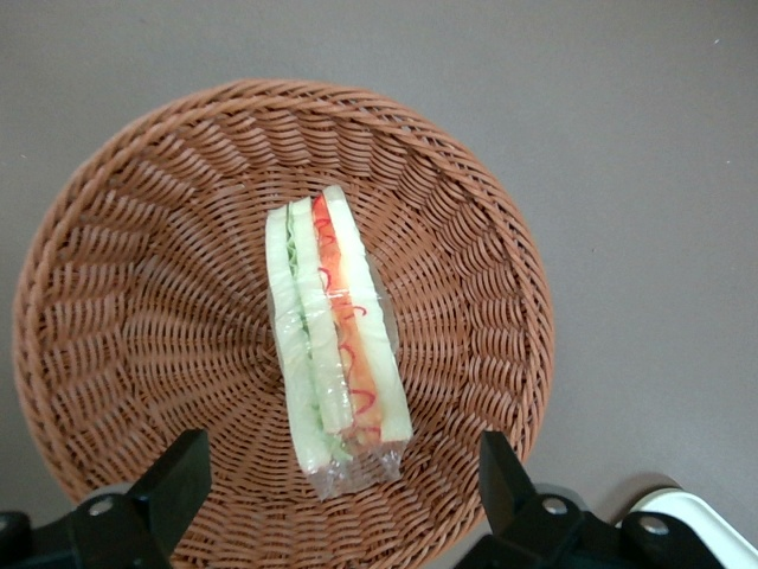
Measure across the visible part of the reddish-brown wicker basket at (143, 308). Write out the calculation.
Actual size ~ 28.9 cm
Edges: (14, 324), (552, 324)
Apparent size = 552 - 14 = 538 px
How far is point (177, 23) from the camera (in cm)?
27.8
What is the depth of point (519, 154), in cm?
30.4
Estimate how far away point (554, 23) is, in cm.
29.6
